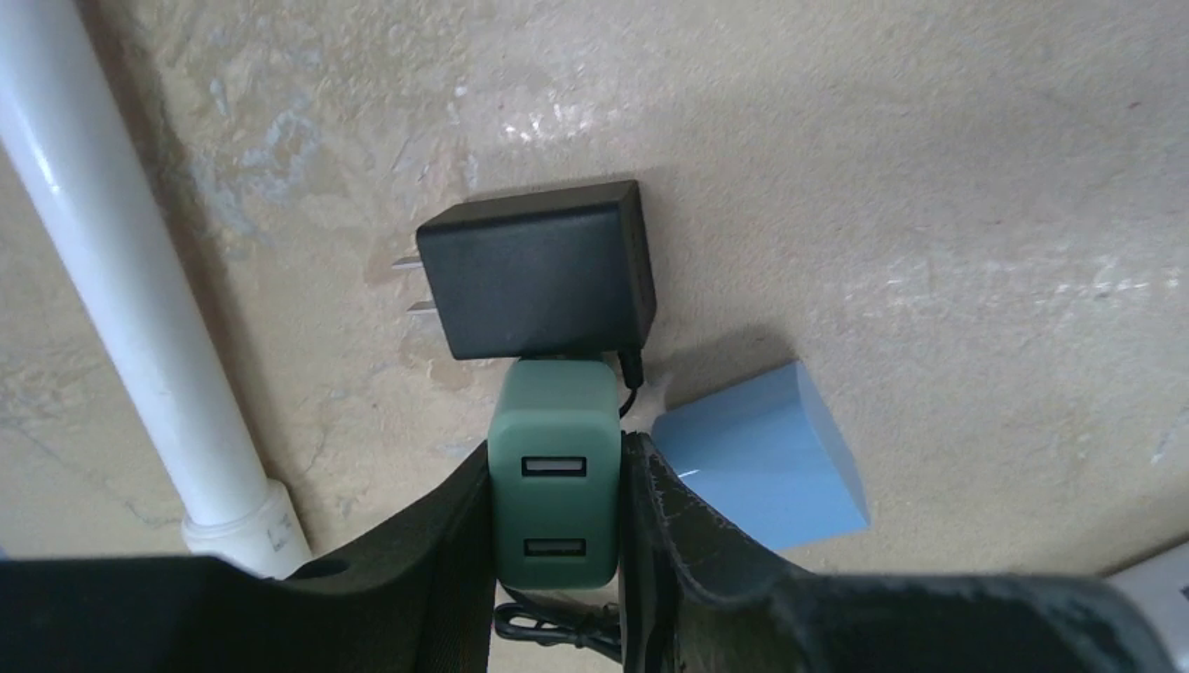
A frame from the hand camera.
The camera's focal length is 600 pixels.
> To get to the green plug, does the small black adapter need to travel up or down in the frame?
down
> Is the green plug narrow enough to fit between the fingers when they open to 1.9 inches?
yes
